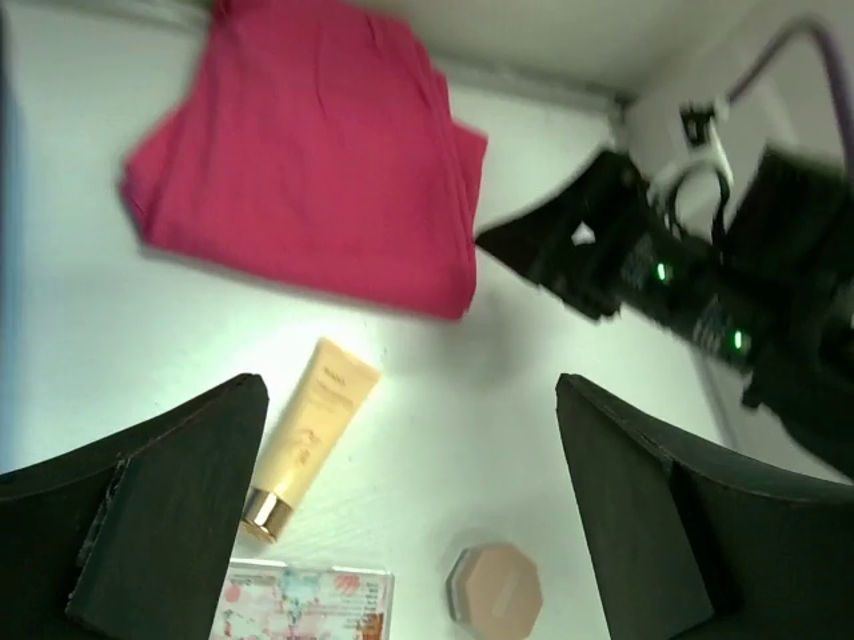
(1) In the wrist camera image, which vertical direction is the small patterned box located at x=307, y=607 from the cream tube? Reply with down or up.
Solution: Down
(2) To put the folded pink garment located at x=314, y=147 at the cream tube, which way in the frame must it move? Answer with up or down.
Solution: Down
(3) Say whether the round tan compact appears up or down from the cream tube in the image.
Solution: Down
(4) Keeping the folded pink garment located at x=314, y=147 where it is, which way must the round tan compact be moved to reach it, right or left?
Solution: Left
